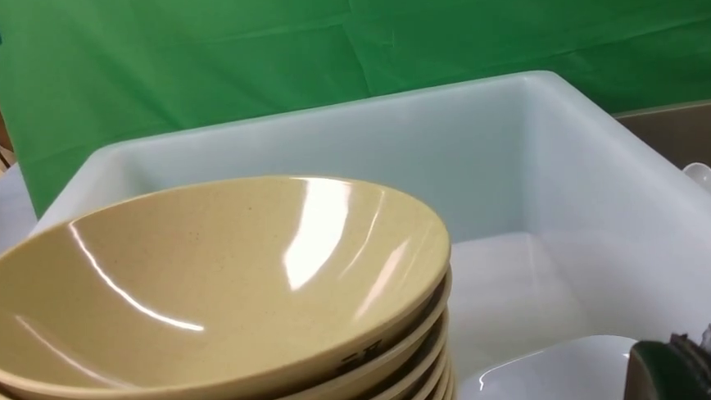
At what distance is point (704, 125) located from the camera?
0.670 m

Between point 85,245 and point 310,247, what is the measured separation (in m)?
0.127

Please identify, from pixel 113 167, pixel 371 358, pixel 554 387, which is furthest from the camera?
pixel 113 167

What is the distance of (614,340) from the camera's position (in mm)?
405

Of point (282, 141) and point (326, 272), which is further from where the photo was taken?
point (282, 141)

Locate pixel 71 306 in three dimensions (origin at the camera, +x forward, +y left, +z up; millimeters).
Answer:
(406, 150, -57)

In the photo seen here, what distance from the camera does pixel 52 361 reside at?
368mm

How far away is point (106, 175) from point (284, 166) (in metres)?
0.149

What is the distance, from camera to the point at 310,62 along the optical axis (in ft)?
2.232

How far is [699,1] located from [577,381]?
0.423 metres

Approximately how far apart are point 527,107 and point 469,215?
11.6 cm

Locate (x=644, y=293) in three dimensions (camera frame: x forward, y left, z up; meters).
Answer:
(0.440, -0.176, -0.057)

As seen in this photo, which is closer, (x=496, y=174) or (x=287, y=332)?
(x=287, y=332)

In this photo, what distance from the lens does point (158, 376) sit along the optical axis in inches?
15.71

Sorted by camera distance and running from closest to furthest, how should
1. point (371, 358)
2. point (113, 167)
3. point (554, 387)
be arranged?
1. point (371, 358)
2. point (554, 387)
3. point (113, 167)

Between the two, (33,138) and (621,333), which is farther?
(33,138)

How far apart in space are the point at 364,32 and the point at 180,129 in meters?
0.196

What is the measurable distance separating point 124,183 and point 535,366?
39.5cm

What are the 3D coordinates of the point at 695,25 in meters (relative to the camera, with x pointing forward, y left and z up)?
(0.664, -0.312, 0.161)

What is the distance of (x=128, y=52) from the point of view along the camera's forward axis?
679 millimetres

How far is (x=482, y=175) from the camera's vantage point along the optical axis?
26.72 inches

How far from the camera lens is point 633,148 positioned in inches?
18.42

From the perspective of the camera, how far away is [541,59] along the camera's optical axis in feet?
2.224
